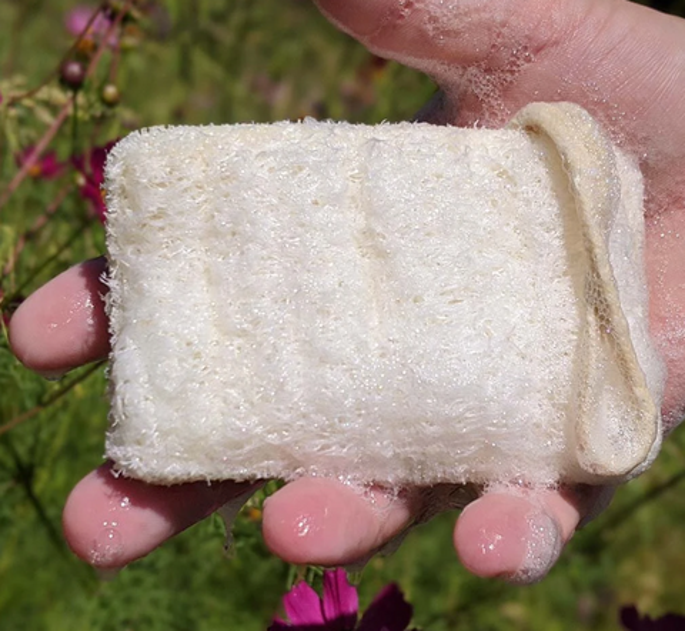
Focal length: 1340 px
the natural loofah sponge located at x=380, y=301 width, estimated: 0.073 meters
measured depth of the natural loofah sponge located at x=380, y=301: 0.275 meters
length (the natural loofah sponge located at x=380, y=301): 0.110 meters
